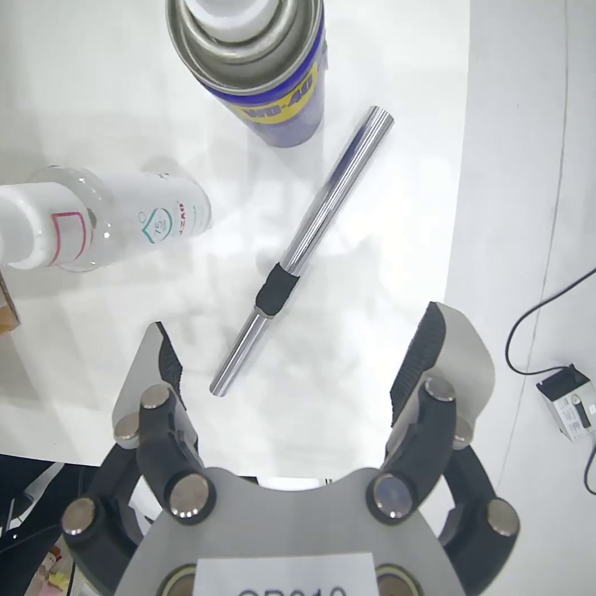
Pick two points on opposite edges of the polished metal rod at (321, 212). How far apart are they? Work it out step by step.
True size ≈ 23.9 cm
Edge pixels: (213, 394), (384, 109)
Size in the image = √((384 − 213)² + (394 − 109)²) = 332 px
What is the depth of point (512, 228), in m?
0.710
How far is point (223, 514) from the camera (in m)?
0.055
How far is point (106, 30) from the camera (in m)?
0.146
